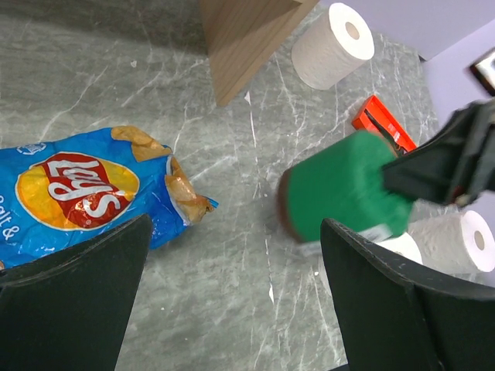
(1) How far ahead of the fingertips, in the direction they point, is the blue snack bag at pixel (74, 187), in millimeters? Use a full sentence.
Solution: Counting only the direction the gripper points, the blue snack bag at pixel (74, 187) is ahead of the jaw tips by 81 millimeters.
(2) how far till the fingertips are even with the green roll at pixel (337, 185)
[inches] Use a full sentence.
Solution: Ignoring sideways offset, the green roll at pixel (337, 185) is ahead of the fingertips along the gripper's pointing direction by 4.1 inches.
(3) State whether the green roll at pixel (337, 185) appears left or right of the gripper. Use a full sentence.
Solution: Relative to my fingers, the green roll at pixel (337, 185) is on my right.
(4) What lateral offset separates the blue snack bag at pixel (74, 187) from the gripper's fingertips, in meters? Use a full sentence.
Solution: The sideways correction needed to align the end effector with the blue snack bag at pixel (74, 187) is 0.143 meters left.
